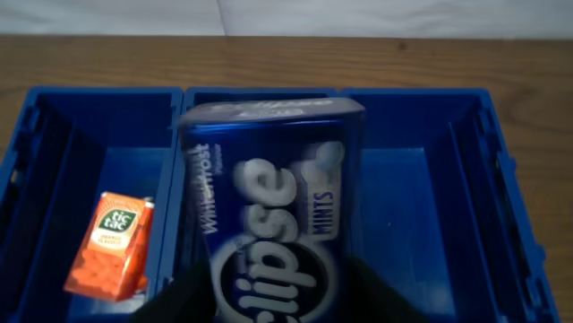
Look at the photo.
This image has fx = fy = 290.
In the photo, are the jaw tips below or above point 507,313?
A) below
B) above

B

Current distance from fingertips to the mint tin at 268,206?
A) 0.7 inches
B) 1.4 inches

B

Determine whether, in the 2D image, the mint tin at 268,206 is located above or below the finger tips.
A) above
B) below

A

